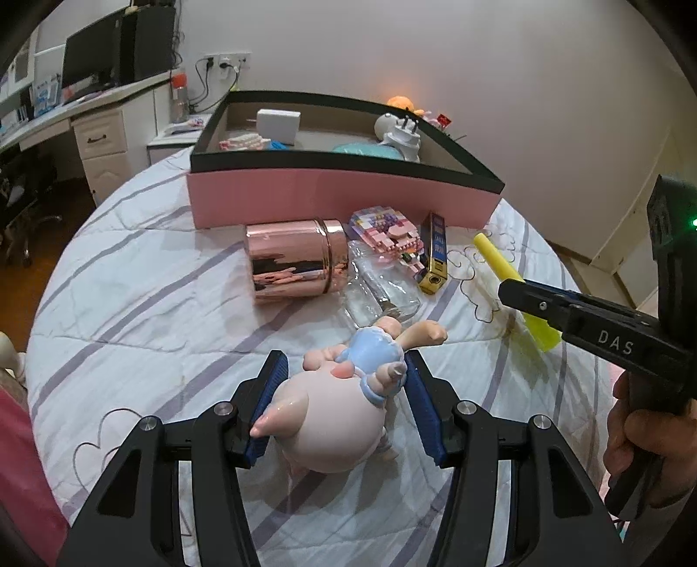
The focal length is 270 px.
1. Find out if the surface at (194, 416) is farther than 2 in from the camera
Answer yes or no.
yes
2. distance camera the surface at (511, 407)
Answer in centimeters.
about 13.5 cm
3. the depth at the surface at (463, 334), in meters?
about 0.167 m
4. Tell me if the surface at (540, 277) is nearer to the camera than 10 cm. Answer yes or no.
no
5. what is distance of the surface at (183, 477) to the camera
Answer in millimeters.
about 79 mm
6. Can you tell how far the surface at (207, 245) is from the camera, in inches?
about 6.6 in
